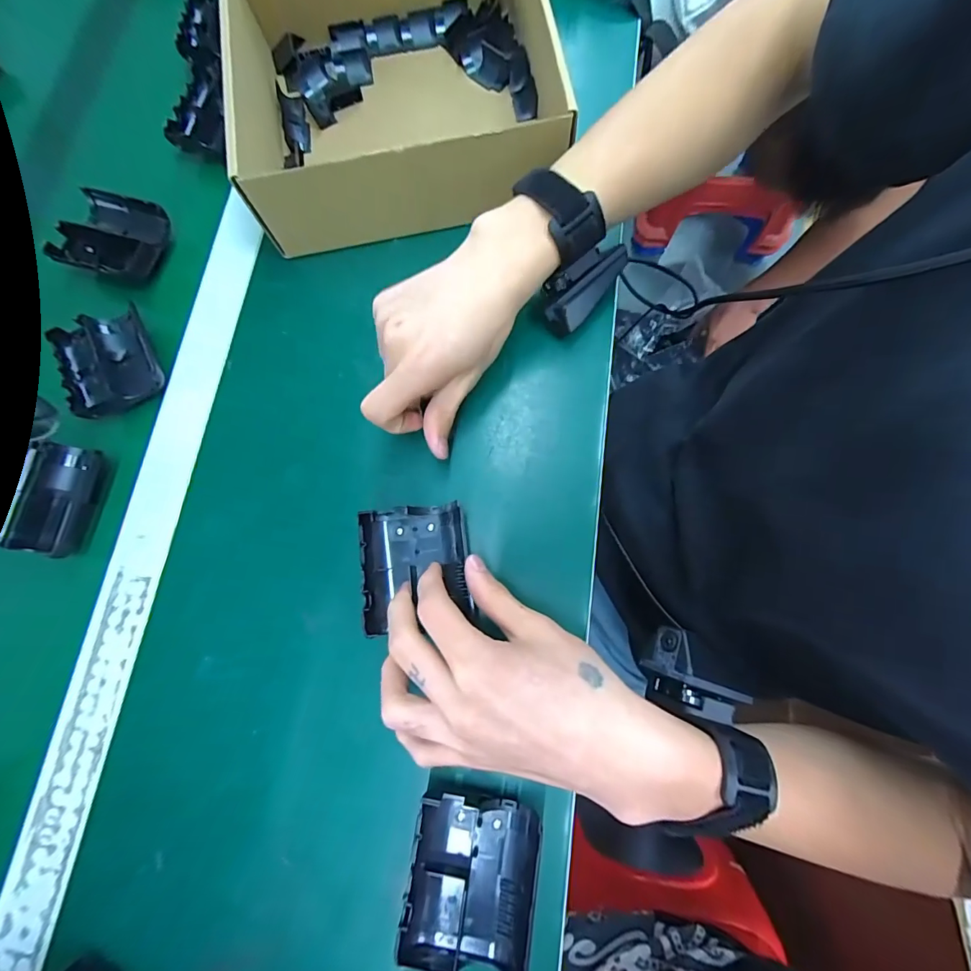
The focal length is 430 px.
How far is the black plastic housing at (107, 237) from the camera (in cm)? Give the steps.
Endpoints: (58, 222), (164, 259)
Real size ≈ 9.5 cm
Apparent size = sqrt((164 - 58)^2 + (259 - 222)^2) = 112 px
Depth = focal length * real size / apparent size = 430 * 9.5 / 112 = 36.5 cm
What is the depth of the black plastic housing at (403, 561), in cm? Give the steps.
Endpoints: (367, 511), (383, 635)
Real size ≈ 8.1 cm
Apparent size = sqrt((383 - 367)^2 + (635 - 511)^2) = 125 px
Depth = focal length * real size / apparent size = 430 * 8.1 / 125 = 27.9 cm
